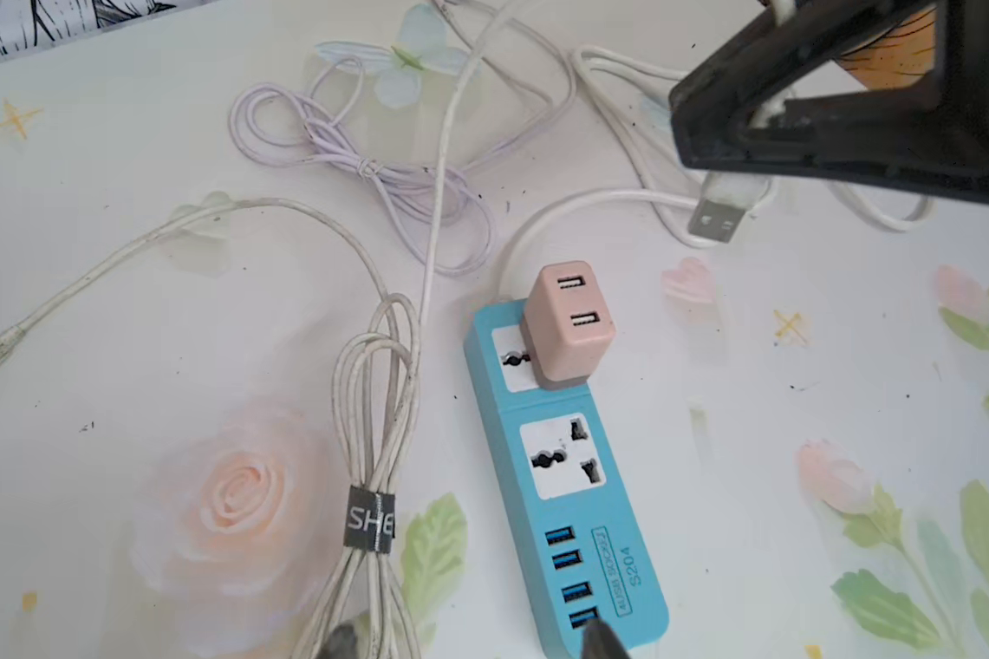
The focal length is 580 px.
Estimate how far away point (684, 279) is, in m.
0.37
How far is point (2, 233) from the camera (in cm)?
32.0
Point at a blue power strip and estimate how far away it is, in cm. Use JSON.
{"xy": [589, 576], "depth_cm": 25.0}
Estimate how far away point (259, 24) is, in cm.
42.8
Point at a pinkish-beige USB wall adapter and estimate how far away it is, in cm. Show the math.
Pixel: (566, 312)
Edge pixels: (547, 266), (585, 381)
Size in the image = √((585 − 547)² + (381 − 266)²) = 121 px
Real size ≈ 5.4 cm
Depth = focal length × real size / size in the image = 580 × 5.4 / 121 = 25.9 cm
